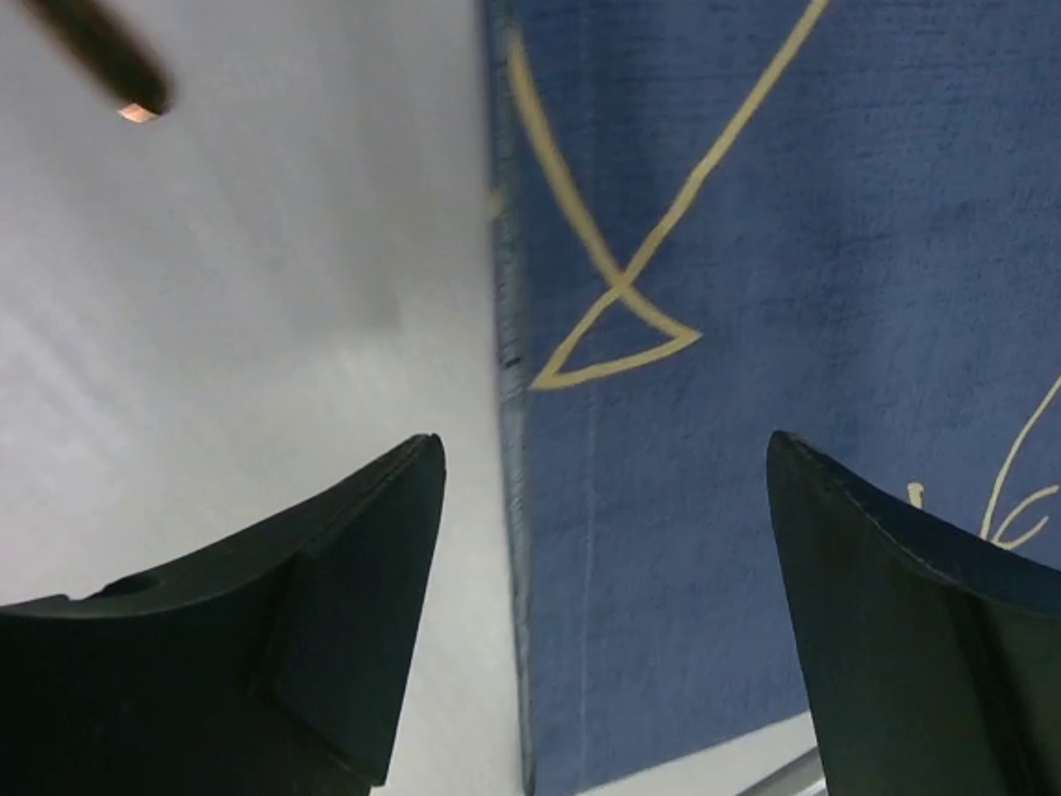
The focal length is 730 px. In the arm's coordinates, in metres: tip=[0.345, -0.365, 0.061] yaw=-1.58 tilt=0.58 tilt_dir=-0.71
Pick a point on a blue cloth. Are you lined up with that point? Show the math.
Blue cloth: pixel (915, 269)
Where the gripper would land: (540, 369)
Offset right in the picture ≈ 0.119 m
Offset up in the picture ≈ 0.011 m
Picture right, in the arm's axes = (cos(yaw), sin(yaw)) = (cos(-1.58), sin(-1.58)) = (-0.009, -1.000)
Picture up, in the arm's axes = (-sin(yaw), cos(yaw)) = (1.000, -0.009)
Move = offset right × picture right + offset up × picture up = 0.119 × (-0.009, -1.000) + 0.011 × (1.000, -0.009) = (0.010, -0.119) m
New position = tip + move = (0.345, -0.365) + (0.010, -0.119) = (0.355, -0.484) m
Length of the move = √(0.010² + (-0.119)²) = 0.119 m
Lined up (within 0.02 m)? 0.119 ≥ 0.02, so no
